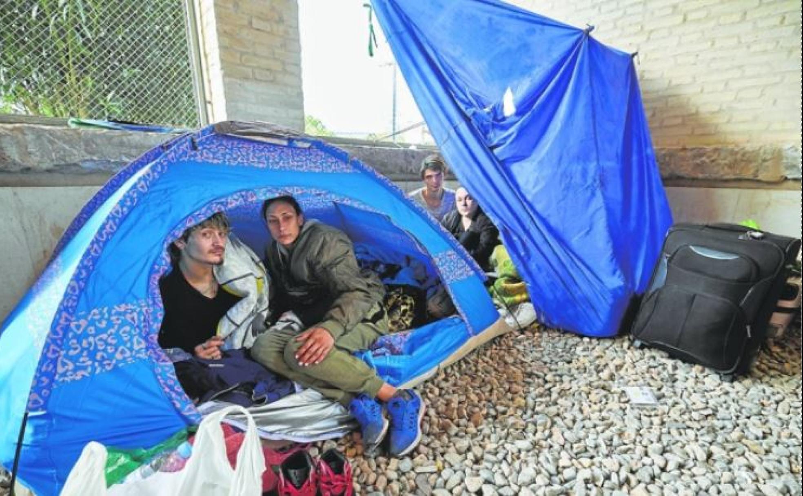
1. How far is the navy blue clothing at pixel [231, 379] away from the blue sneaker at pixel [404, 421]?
0.63 metres.
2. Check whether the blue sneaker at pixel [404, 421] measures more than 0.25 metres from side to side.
Nope.
